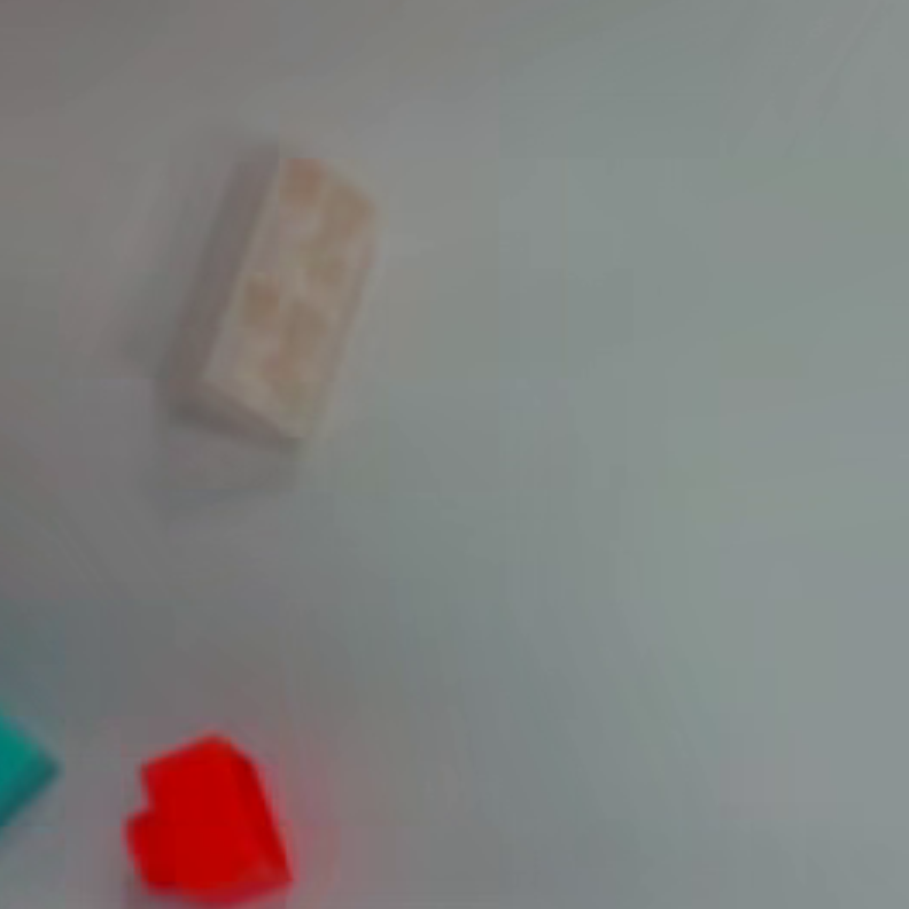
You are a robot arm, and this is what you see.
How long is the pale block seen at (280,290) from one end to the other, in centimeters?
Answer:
I make the pale block seen at (280,290) about 3.3 cm.
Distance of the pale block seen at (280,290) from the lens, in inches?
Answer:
9.7 in from the camera.
